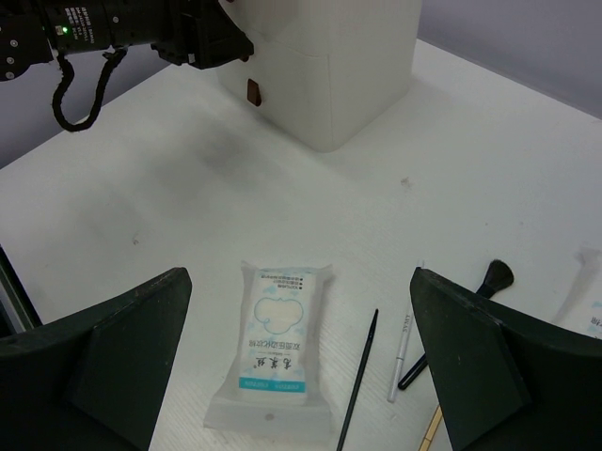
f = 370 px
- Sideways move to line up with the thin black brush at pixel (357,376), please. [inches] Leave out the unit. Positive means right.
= +2.3
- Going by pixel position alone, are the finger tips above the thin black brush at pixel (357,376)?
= yes
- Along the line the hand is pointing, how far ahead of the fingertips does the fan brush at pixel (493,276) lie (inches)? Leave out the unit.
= 5.2
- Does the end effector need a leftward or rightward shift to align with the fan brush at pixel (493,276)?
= right
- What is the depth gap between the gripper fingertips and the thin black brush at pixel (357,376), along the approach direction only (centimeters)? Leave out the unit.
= 4.2
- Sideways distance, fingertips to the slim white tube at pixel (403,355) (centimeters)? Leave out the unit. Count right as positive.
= +10.3
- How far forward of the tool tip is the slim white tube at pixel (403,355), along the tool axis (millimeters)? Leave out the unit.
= 59
